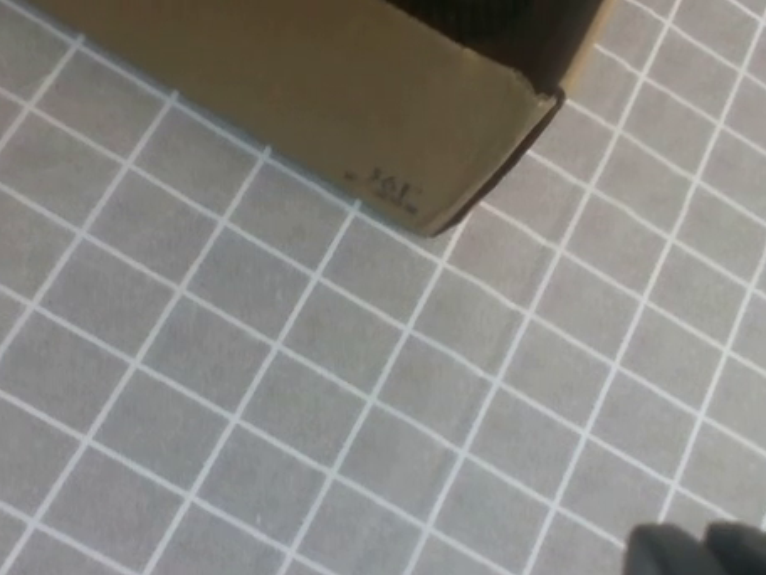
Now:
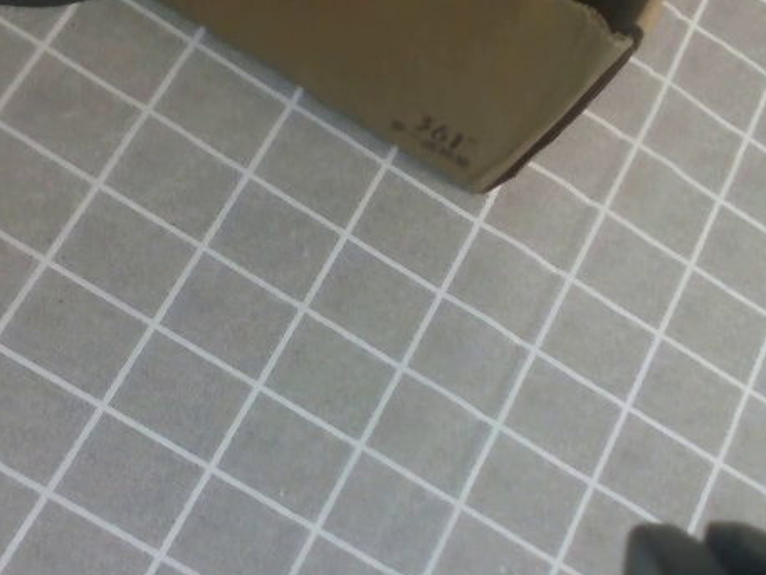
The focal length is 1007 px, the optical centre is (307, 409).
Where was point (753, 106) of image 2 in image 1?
[701, 151]
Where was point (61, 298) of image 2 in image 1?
[47, 340]
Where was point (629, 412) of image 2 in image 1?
[587, 439]
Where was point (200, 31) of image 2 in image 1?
[175, 92]
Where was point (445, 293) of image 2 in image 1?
[412, 329]
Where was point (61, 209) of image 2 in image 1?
[47, 256]
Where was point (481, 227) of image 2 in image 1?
[444, 268]
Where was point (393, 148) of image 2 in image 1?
[358, 197]
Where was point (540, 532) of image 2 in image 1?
[505, 553]
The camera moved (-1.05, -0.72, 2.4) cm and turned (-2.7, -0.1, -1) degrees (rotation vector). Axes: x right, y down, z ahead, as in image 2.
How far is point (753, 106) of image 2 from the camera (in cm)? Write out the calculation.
In image 1: (701, 151)
Lens distortion: small
Without the rotation = (701, 151) rotated by (2.7, 0.1, 1) degrees = (713, 107)
Shift in x = 713 - 753 = -40 px
Pixels from centre = 713 - 307 = 406 px
Depth = (focal length × move right - pixels from centre × move ahead) / shift = (1007 × (-1.05) - 406 × 2.4) / (-40) = (-1057.35 - 974.4) / (-40) = -2031.75 / (-40) = 50.8 cm
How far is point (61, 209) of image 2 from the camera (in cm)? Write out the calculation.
In image 1: (47, 256)
Lens distortion: small
Without the rotation = (47, 256) rotated by (2.7, 0.1, 1) degrees = (50, 203)
Shift in x = 50 - 61 = -11 px
Pixels from centre = 50 - 307 = -257 px
Depth = (focal length × move right - pixels from centre × move ahead) / shift = (1007 × (-1.05) - (-257) × 2.4) / (-11) = (-1057.35 - (-616.8)) / (-11) = -440.55 / (-11) = 40.1 cm
